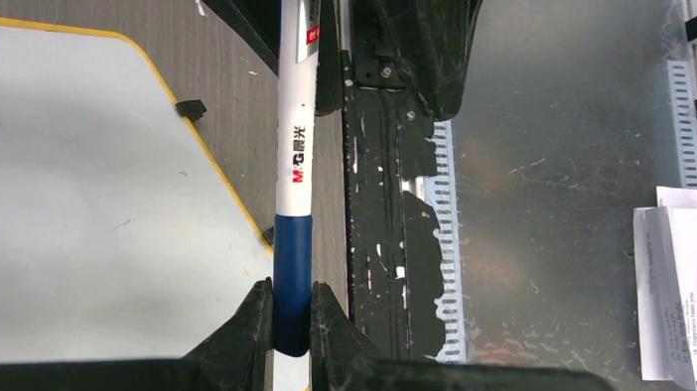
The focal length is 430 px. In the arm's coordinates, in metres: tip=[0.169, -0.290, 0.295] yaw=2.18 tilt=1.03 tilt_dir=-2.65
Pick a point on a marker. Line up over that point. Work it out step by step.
Marker: at (288, 220)
Spot straight below the gripper: (288, 292)
Error right in the picture ≈ -0.006 m
Error up in the picture ≈ 0.019 m
Picture right, in the arm's axes = (cos(yaw), sin(yaw)) = (cos(2.18), sin(2.18)) = (-0.572, 0.820)
Picture up, in the arm's axes = (-sin(yaw), cos(yaw)) = (-0.820, -0.572)
Move = error right × picture right + error up × picture up = -0.006 × (-0.572, 0.820) + 0.019 × (-0.820, -0.572) = (-0.012, -0.016) m
Target = tip + move = (0.169, -0.290) + (-0.012, -0.016) = (0.157, -0.306) m
Distance to move = √((-0.012)² + (-0.016)²) = 0.02000 m
Already lined up (within 0.02 m)? 0.02000 ≥ 0.02, so no
